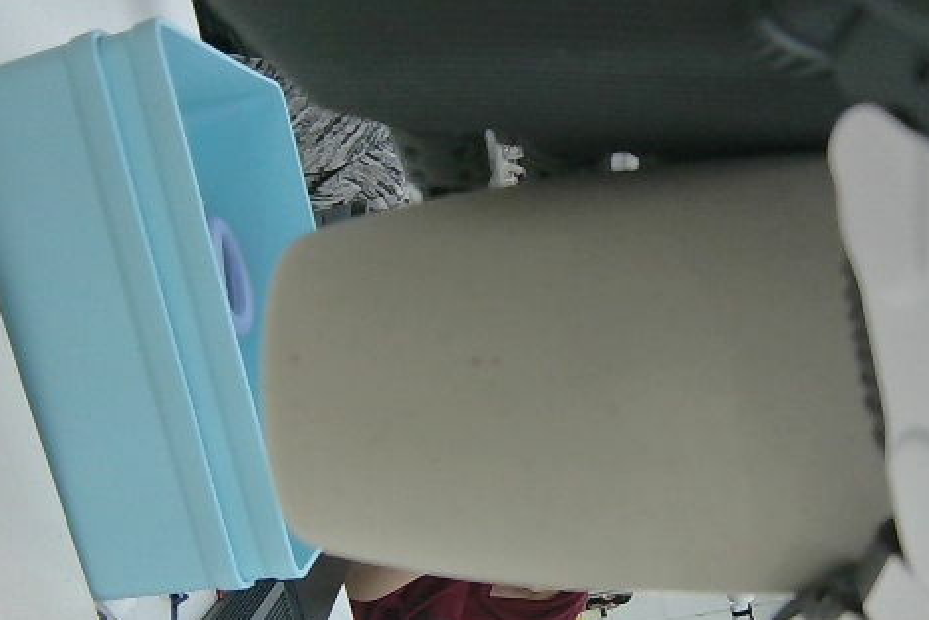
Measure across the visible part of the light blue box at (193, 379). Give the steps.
Actual size ≈ 31.2 cm
Opposite edges: (88, 35), (255, 580)
Size in pixels = sqrt((255 - 88)^2 + (580 - 35)^2) = 570 px
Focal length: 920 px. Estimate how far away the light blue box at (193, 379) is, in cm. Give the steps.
Depth = focal length * actual size / size in pixels = 920 * 31.2 / 570 = 50.4 cm
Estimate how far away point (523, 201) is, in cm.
12.9
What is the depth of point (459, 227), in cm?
13.1
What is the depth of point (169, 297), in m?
0.51
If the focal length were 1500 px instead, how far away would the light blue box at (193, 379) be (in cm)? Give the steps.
Depth = focal length * actual size / size in pixels = 1500 * 31.2 / 570 = 82.1 cm
